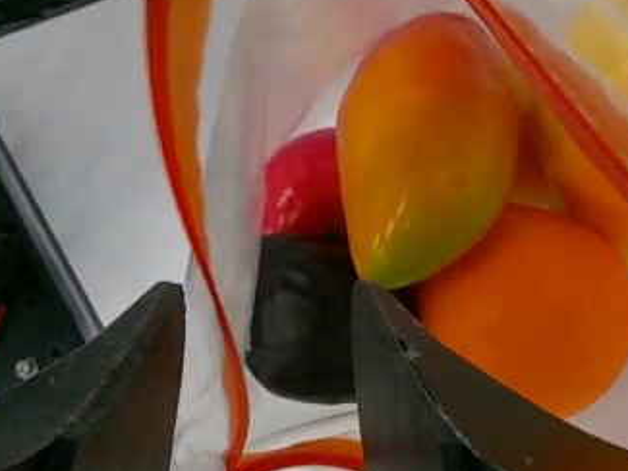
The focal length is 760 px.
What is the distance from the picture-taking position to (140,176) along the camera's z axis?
0.47 meters

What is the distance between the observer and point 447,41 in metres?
0.25

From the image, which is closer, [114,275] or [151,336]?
[151,336]

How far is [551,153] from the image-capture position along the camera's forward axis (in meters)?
0.26

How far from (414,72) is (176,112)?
11.6 centimetres

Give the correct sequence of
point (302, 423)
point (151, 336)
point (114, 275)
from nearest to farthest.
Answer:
point (151, 336) → point (302, 423) → point (114, 275)

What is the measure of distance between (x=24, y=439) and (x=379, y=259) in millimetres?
160

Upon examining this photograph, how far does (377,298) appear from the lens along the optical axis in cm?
13.3

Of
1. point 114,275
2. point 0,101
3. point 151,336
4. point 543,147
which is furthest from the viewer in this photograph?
point 0,101

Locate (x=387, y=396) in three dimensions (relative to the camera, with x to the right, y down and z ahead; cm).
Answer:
(1.0, 2.2, 10.4)

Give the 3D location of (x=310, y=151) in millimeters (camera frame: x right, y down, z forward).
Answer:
(-2, -34, 301)

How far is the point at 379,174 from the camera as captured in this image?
22.9 centimetres

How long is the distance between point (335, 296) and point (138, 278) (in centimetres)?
21.7

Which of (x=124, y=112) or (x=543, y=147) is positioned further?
(x=124, y=112)

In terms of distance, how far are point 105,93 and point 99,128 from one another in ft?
0.08

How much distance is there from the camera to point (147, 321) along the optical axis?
0.381 ft

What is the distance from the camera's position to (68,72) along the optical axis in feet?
1.69

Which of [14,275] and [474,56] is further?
[14,275]

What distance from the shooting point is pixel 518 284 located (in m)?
0.24

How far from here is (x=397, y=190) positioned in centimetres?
22.5

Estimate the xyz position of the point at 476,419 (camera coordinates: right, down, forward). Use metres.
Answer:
(0.018, 0.020, 0.084)

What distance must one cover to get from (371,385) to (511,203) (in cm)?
15.6

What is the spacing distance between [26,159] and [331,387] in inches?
13.51
